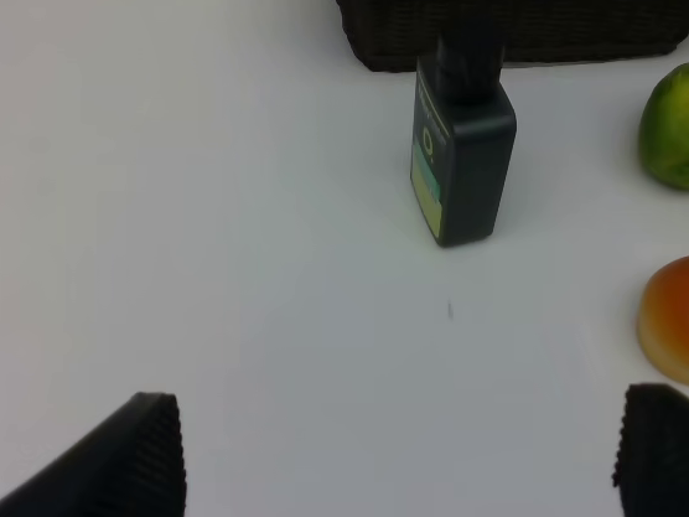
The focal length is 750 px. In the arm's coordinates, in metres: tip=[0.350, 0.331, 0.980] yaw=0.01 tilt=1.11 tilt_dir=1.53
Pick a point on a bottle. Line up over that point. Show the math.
Bottle: at (464, 122)
Where the gripper would land: below the image
Error right in the image ≈ 0.049 m
Error up in the image ≈ 0.207 m
Image right, in the arm's axes = (cos(yaw), sin(yaw)) = (cos(0.01), sin(0.01)) = (1.000, 0.010)
Image up, in the arm's axes = (-sin(yaw), cos(yaw)) = (-0.010, 1.000)
Move = error right × image right + error up × image up = 0.049 × (1.000, 0.010) + 0.207 × (-0.010, 1.000) = (0.047, 0.207) m
Goal = tip + move = (0.350, 0.331) + (0.047, 0.207) = (0.397, 0.538) m
Length of the move = √(0.047² + 0.207²) = 0.212 m
Lined up before moving (within 0.02 m)? 0.212 ≥ 0.02, so no
